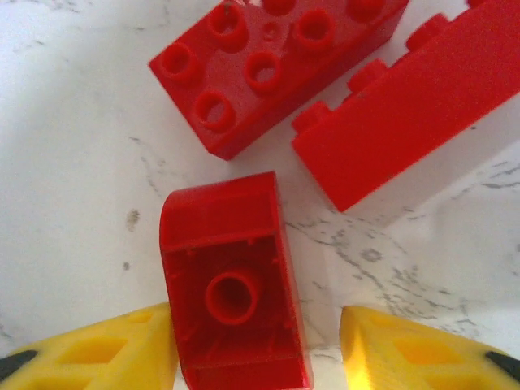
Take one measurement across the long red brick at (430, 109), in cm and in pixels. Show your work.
Physical span ≈ 1.9 cm
Opposite edges: (397, 61), (450, 138)
Apparent span = sqrt((450 - 397)^2 + (138 - 61)^2) = 93 px
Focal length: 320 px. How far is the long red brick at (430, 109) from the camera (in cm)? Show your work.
Distance from the camera = focal length * physical span / apparent span = 320 * 1.9 / 93 = 6.5 cm
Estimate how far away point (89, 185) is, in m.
0.111
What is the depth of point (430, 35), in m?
0.069
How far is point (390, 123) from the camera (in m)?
0.067
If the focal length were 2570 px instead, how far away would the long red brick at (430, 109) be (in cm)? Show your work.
Distance from the camera = focal length * physical span / apparent span = 2570 * 1.9 / 93 = 52.5 cm
